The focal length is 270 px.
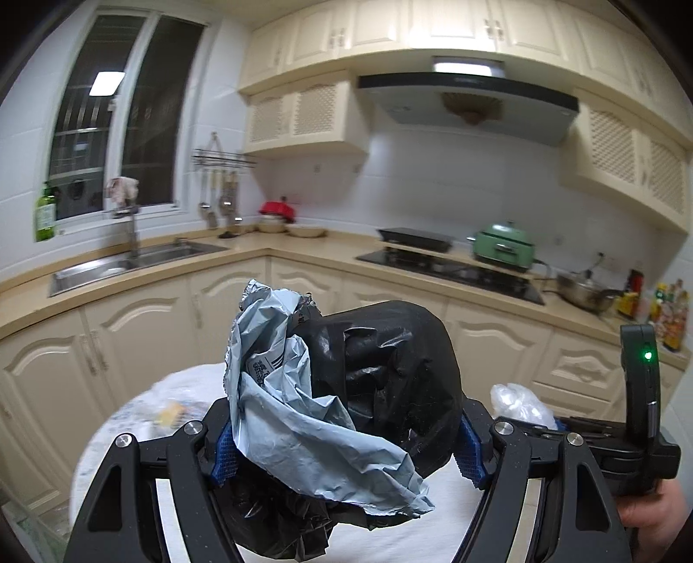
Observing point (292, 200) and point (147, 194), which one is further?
point (292, 200)

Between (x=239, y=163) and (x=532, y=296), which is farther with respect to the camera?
(x=239, y=163)

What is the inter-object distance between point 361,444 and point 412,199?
147.0 cm

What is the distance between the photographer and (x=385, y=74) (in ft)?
3.063

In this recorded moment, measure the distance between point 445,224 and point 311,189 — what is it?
859 mm

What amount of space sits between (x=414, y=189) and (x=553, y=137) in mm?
832

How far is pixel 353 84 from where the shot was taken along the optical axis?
106.7cm

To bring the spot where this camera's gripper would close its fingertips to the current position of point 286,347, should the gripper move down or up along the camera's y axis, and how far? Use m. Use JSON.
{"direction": "up", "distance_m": 0.021}

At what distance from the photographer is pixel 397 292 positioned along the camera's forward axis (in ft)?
3.104

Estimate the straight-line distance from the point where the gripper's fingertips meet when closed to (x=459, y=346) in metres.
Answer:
0.859

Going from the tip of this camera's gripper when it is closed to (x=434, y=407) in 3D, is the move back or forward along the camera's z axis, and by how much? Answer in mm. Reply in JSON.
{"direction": "back", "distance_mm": 50}

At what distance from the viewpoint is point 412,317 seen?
0.298 ft

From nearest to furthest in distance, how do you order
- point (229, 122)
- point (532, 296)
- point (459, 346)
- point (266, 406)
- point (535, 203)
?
point (266, 406)
point (532, 296)
point (459, 346)
point (535, 203)
point (229, 122)

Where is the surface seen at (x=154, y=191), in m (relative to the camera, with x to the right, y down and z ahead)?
(-1.045, -0.613, 1.130)

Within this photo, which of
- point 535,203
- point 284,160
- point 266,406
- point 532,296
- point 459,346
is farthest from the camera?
point 284,160

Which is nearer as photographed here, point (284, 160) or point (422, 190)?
point (422, 190)

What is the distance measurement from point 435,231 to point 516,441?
142.3 cm

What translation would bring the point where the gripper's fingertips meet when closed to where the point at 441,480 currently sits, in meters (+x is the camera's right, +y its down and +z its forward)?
(0.089, 0.132, 0.081)

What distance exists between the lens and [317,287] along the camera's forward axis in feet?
3.641

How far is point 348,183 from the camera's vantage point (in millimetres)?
1512

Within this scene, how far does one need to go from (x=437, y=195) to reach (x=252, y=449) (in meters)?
1.454

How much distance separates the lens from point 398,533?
0.163 metres

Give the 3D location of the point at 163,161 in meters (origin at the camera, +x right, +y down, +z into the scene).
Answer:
(-1.018, -0.788, 1.117)

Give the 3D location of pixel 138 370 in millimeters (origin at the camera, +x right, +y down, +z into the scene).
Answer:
(-737, 231, 748)

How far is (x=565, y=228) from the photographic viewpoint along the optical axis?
1.012 meters

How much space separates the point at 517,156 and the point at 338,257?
1.029 m

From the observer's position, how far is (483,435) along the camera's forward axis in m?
0.071
